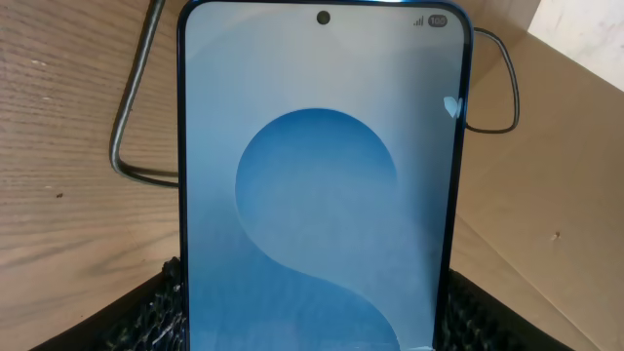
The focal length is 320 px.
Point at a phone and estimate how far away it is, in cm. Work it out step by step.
Position in the image: (324, 82)
Endpoints: (180, 175), (458, 175)
Apparent size = 458 − 180 = 278 px
Physical size ≈ 7.4 cm
Depth = focal length × physical size / apparent size = 320 × 7.4 / 278 = 8.5 cm
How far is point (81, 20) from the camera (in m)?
0.121
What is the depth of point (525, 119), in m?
0.721
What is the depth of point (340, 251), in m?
0.087
